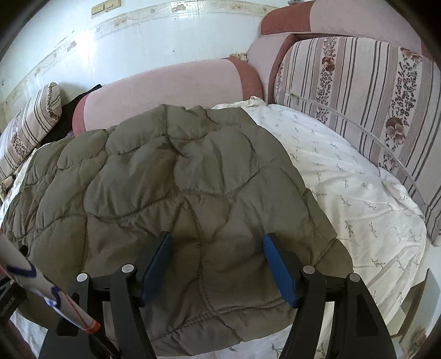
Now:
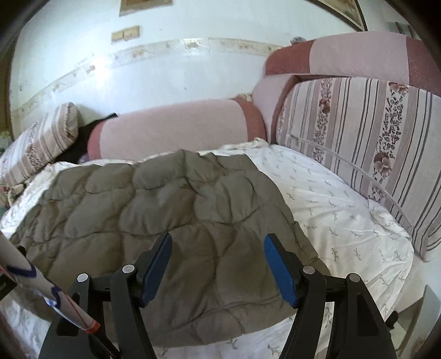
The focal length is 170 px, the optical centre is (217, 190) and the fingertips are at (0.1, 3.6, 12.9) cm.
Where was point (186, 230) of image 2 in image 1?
[163, 207]
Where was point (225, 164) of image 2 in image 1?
[216, 118]
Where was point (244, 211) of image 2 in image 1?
[241, 176]
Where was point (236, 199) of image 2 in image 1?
[230, 161]
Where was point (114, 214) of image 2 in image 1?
[80, 191]
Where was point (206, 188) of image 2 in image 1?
[191, 146]
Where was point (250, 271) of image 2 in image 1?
[250, 263]
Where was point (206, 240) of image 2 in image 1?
[189, 220]
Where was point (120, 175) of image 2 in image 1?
[93, 143]
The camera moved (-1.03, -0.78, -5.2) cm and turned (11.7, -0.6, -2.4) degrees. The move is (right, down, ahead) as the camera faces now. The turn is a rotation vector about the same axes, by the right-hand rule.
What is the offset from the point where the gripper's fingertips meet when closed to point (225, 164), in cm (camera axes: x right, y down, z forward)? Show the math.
Same point in image 1: (216, 118)
Lens distortion: small
With the camera's turn undone = (216, 118) rotated by (-11.7, 0.6, 2.4) degrees = (220, 156)
Shift in y = 156 − 164 = -8 px, too small to triangulate
Depth by eye ≈ 31.0 cm
Right of the camera = (x − centre x) × depth / focal length = (225 − 217) × 31.0 / 170 = 1.5 cm
Down from the camera = (y − centre y) × depth / focal length = (164 − 190) × 31.0 / 170 = -4.7 cm
From the fingertips = (right, down, depth) − fingertips = (1.5, -4.7, 31.0) − (0.1, 3.6, 12.9) = (1.4, -8.3, 18.1) cm
Between the fingers? no
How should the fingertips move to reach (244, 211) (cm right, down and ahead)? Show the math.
Same point in image 1: (241, 176)
Lens distortion: small
With the camera's turn undone = (241, 176) rotated by (-11.7, 0.6, 2.4) degrees = (243, 212)
Shift in x = 243 − 244 = -1 px, too small to triangulate
Depth by eye ≈ 20.2 cm
Right of the camera = (x − centre x) × depth / focal length = (244 − 217) × 20.2 / 170 = 3.2 cm
Down from the camera = (y − centre y) × depth / focal length = (211 − 190) × 20.2 / 170 = 2.5 cm
From the fingertips = (right, down, depth) − fingertips = (3.2, 2.5, 20.2) − (0.1, 3.6, 12.9) = (3.1, -1.1, 7.3) cm
Between the fingers? no
